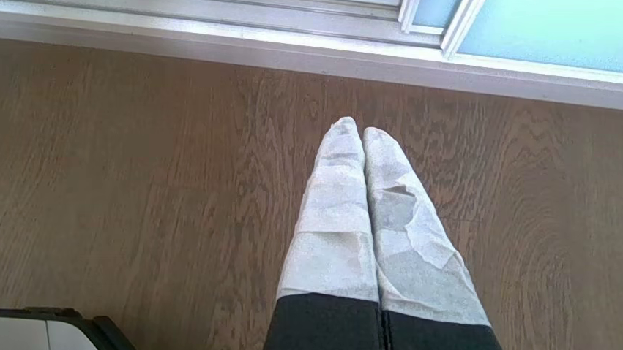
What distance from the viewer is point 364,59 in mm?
734

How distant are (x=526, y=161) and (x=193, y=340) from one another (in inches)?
22.48

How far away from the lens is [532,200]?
0.729 metres

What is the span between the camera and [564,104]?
0.769 m

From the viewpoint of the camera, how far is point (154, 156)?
734 millimetres

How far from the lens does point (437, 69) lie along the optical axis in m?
0.731

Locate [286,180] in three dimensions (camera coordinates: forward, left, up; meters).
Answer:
(0.726, 0.038, -0.007)

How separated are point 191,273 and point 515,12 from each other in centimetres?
56.2

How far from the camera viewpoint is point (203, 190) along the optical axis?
72.1cm

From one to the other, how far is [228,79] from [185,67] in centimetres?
7.3

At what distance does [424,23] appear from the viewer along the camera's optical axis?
0.694m

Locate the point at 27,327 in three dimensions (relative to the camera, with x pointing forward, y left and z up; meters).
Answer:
(0.436, 0.261, -0.141)

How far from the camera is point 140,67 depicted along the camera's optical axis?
77.2 cm

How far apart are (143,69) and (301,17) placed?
0.273 meters

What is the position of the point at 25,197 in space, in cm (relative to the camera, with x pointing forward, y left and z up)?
(71.5, 43.3, -3.4)

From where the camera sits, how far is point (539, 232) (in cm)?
71.7

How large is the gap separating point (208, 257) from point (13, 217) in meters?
0.301

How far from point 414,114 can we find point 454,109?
0.066 meters
